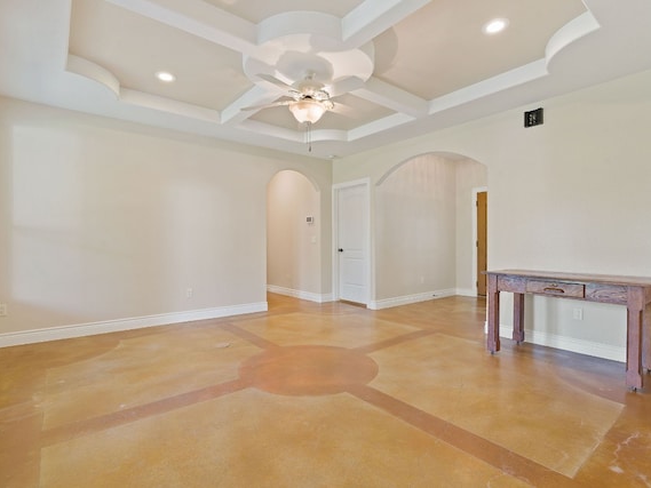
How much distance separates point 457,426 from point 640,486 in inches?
33.0

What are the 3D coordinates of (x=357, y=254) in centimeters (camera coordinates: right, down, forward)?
(56, 18, 640)

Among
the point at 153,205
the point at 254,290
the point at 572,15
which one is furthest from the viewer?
the point at 254,290

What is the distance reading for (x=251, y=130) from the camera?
4.93 m

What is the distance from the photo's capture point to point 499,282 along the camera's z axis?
140 inches

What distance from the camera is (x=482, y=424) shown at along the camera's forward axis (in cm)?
222

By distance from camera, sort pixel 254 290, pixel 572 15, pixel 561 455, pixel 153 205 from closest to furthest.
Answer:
1. pixel 561 455
2. pixel 572 15
3. pixel 153 205
4. pixel 254 290

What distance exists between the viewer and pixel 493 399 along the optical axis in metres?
2.57

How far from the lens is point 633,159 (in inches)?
129

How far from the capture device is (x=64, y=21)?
8.21 ft

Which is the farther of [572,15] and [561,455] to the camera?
[572,15]

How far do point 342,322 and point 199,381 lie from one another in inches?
94.9

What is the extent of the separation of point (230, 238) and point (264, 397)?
3243 mm

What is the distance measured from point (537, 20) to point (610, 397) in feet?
9.33

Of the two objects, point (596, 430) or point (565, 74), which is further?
point (565, 74)

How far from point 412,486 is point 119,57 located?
3.97 metres

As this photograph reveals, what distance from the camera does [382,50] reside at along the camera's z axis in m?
3.12

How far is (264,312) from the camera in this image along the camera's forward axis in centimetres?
565

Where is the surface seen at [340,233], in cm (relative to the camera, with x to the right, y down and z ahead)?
(27, -19, 671)

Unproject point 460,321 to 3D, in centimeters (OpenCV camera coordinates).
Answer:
(187, 108, 501)

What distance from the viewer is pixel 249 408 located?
7.99 ft

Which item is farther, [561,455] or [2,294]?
[2,294]

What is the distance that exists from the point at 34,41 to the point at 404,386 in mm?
3881
